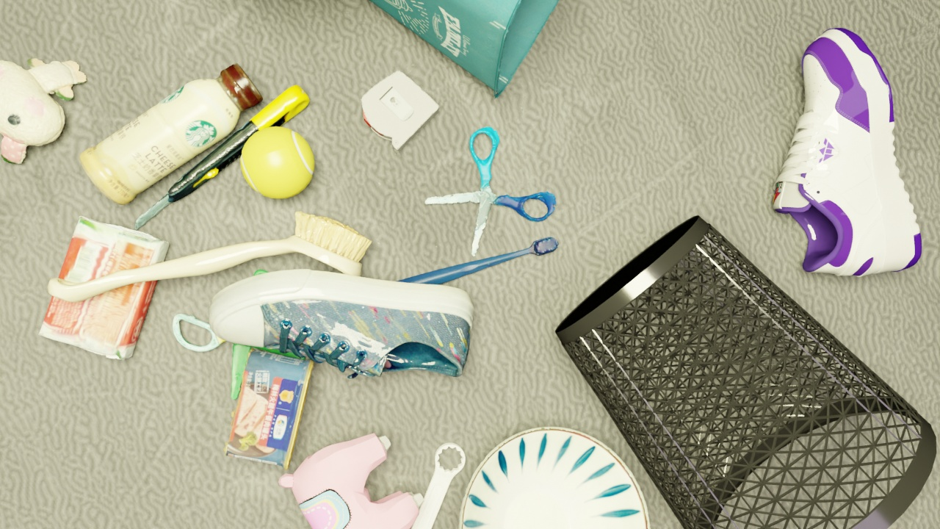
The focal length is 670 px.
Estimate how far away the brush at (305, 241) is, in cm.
59.7
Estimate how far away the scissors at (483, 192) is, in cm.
66.1
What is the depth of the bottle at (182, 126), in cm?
61.1
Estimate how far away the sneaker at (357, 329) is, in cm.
59.2
